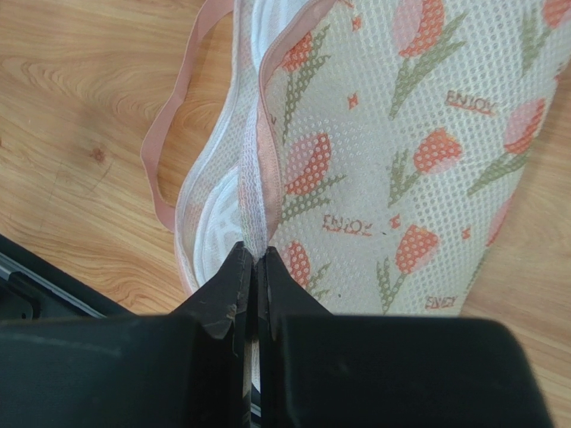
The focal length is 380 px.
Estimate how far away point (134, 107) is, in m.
0.33
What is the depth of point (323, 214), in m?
0.19
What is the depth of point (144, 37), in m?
0.33
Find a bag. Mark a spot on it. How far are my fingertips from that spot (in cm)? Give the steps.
Where the fingertips would meet: pixel (257, 257), depth ≈ 14.9 cm
Bag: pixel (307, 162), depth ≈ 18.4 cm
Forward = object depth - fingertip depth = 18.4 - 14.9 = 3.5 cm
Right of the fingertips ≈ 2.4 cm
Down from the fingertips ≈ -4.1 cm
Total distance = sqrt(forward^2 + right^2 + down^2) = sqrt(3.5^2 + 2.4^2 + (-4.1)^2) = 5.9 cm
